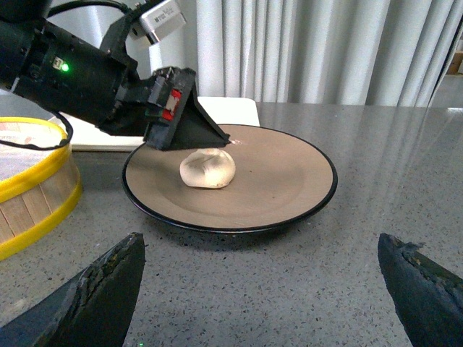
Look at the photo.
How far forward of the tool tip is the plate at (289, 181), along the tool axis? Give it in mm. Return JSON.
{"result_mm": 198}

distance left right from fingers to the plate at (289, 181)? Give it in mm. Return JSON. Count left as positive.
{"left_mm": -55}

